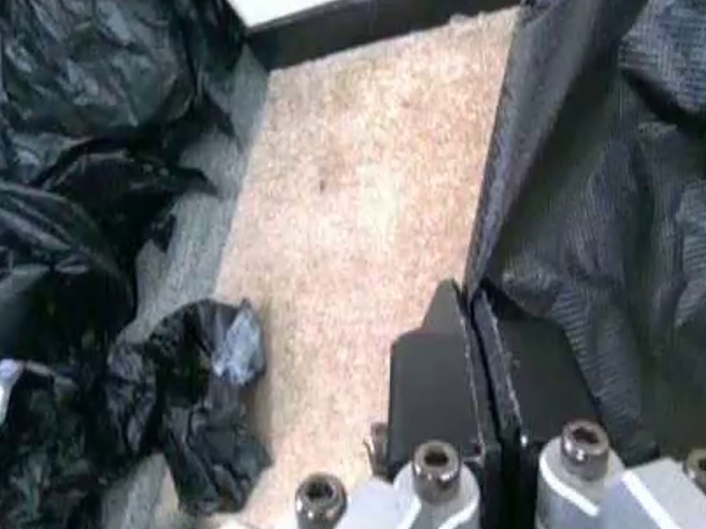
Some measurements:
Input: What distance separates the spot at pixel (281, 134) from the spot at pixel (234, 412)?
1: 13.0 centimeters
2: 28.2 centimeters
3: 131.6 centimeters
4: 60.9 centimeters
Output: 2: 28.2 centimeters
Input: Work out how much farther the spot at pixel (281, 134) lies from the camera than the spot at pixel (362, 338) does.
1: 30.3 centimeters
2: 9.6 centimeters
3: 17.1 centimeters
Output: 3: 17.1 centimeters
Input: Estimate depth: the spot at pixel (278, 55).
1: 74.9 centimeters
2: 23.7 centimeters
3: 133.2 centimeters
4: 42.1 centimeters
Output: 1: 74.9 centimeters
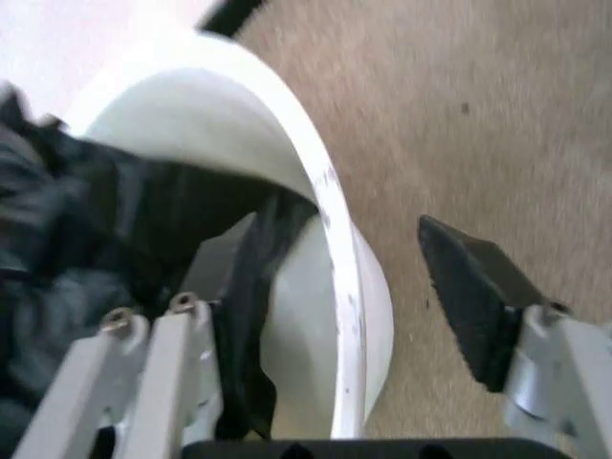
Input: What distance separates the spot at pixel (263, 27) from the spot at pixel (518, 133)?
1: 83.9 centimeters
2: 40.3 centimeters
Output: 2: 40.3 centimeters
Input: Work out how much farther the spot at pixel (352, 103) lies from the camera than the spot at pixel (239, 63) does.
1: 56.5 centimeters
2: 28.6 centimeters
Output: 2: 28.6 centimeters
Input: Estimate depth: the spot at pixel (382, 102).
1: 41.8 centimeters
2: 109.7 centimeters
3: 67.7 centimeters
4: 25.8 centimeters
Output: 1: 41.8 centimeters
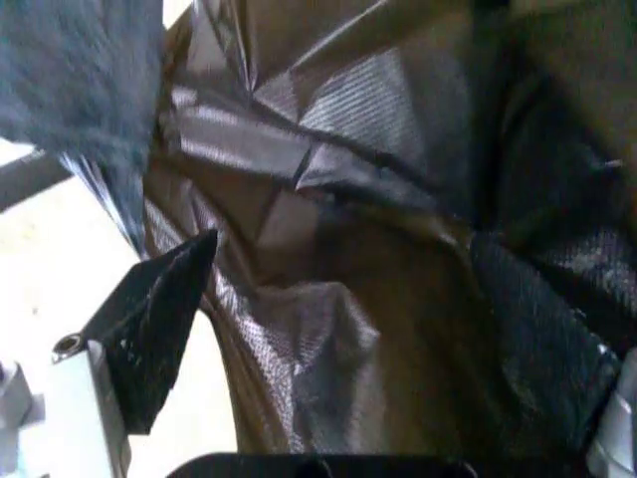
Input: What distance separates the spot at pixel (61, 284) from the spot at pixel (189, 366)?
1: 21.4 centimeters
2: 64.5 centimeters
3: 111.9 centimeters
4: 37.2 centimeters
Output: 1: 21.4 centimeters
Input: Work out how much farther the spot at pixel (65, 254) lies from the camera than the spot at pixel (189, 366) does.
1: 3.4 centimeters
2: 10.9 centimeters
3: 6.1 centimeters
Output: 3: 6.1 centimeters
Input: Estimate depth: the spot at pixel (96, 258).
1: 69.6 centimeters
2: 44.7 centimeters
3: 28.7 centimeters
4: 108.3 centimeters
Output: 2: 44.7 centimeters
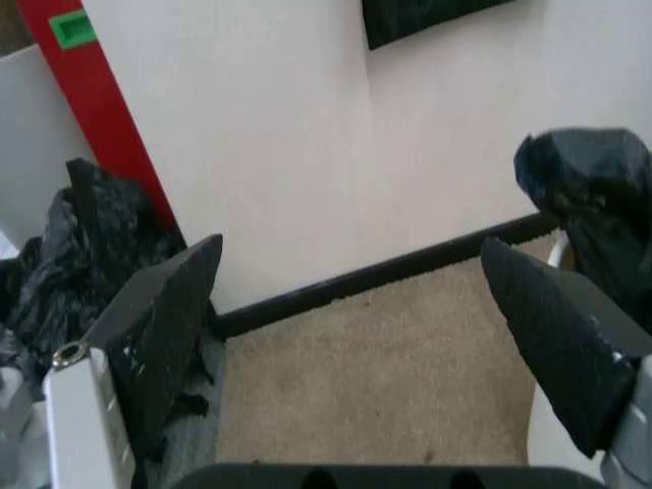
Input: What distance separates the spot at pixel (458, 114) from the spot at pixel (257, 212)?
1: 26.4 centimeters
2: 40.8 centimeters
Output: 2: 40.8 centimeters
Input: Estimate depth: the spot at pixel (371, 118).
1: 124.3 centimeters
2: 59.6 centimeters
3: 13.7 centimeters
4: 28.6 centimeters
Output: 2: 59.6 centimeters
